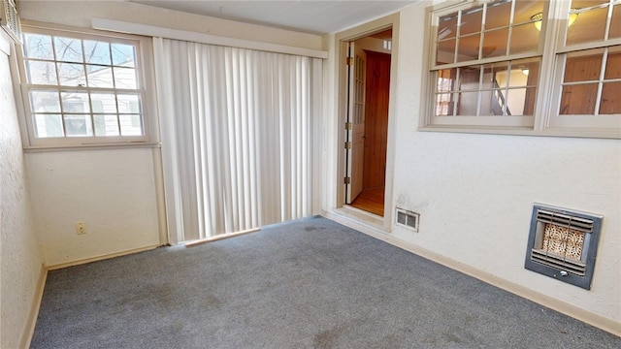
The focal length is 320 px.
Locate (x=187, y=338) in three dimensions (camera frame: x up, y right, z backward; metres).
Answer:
(-0.99, -0.74, -1.92)

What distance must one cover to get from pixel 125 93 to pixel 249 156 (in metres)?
1.33

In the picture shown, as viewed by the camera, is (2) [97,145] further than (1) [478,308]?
Yes

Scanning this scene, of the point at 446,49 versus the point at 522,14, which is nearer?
the point at 522,14

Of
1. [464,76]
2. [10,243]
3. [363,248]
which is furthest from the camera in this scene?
[363,248]

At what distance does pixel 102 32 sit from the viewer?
274 centimetres

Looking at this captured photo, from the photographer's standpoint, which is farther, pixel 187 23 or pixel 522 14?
pixel 187 23

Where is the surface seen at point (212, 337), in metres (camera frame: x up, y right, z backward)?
(-0.99, -0.60, -1.93)

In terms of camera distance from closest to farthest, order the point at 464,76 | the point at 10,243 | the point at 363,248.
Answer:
1. the point at 10,243
2. the point at 464,76
3. the point at 363,248

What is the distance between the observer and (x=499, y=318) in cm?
212

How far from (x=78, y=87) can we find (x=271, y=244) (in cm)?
225

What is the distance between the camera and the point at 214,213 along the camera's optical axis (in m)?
3.45

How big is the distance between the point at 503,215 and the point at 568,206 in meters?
0.42

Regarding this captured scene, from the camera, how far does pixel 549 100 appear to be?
219 cm

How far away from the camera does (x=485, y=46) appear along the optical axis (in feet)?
8.32

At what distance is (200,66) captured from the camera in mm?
3146

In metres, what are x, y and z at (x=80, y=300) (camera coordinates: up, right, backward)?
(-0.92, -1.68, -2.31)

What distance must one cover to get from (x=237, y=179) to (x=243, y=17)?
1.69 metres

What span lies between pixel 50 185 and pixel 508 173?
373cm

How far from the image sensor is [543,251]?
2.27 m

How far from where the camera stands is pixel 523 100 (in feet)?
7.78

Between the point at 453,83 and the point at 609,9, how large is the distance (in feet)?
3.48

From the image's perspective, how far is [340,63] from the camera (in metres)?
3.86
